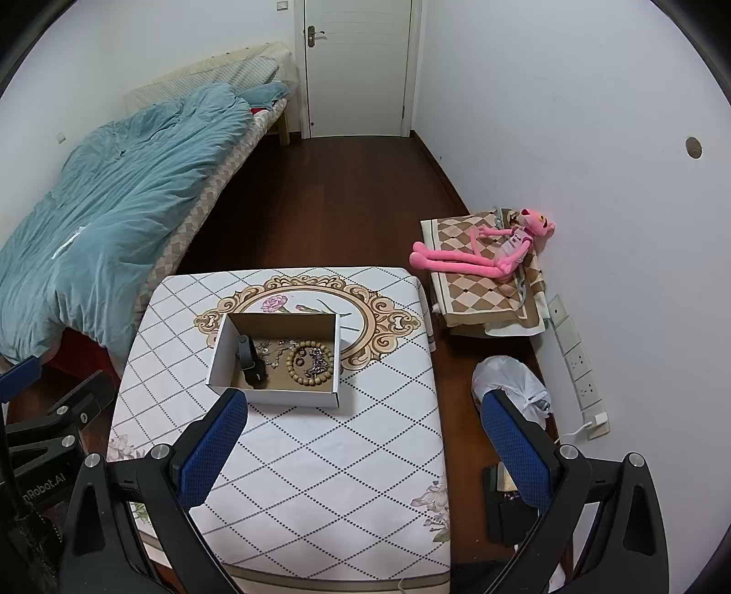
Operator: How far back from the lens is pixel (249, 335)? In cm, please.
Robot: About 44.1cm.
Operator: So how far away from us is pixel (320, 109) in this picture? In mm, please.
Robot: About 1851mm.
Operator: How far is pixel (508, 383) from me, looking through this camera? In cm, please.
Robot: About 71.6cm.
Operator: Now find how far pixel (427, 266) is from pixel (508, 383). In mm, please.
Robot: About 437mm.
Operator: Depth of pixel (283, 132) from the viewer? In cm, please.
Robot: About 188.6cm.
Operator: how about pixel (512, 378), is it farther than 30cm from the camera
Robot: Yes.
